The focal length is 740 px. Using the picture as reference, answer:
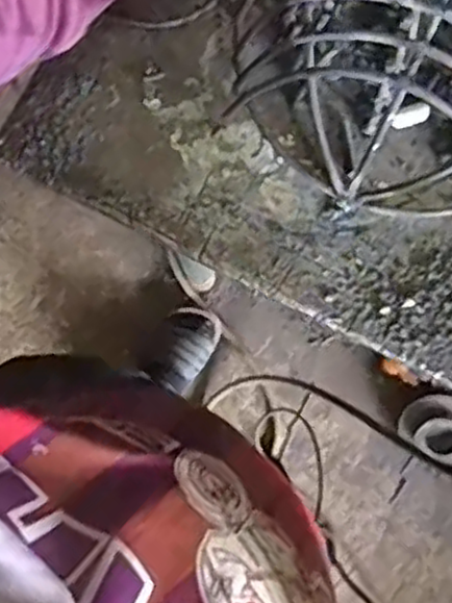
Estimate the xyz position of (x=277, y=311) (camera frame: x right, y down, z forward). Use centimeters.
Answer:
(9.0, 1.6, 130.0)

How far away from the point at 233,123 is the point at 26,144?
0.413 feet

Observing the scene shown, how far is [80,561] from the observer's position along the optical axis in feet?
0.893

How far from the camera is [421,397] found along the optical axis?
1.229 m

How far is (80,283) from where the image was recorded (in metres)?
1.342

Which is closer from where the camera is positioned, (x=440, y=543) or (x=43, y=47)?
(x=43, y=47)

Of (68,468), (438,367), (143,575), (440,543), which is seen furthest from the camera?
(440,543)

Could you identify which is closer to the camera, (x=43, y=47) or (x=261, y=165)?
(x=43, y=47)

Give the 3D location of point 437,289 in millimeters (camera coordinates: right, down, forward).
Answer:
(126, -8, 441)

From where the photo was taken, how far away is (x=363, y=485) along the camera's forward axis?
130.6cm

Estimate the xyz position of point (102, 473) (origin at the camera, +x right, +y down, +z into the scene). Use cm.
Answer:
(-5.0, 6.9, 31.3)

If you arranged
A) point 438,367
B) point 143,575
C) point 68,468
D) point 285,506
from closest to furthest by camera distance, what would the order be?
point 143,575, point 68,468, point 285,506, point 438,367

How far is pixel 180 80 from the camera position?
45.0 cm

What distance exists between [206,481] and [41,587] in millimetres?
135

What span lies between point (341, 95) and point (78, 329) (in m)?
0.960

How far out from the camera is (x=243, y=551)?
0.318m

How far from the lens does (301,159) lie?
0.448 m

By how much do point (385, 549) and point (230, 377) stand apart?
0.386 metres

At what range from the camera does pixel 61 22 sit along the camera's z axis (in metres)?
0.319

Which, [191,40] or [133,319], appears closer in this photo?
[191,40]

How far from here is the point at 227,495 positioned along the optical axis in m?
0.338

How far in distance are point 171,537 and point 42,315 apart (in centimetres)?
108.1

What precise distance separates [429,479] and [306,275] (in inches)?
37.02
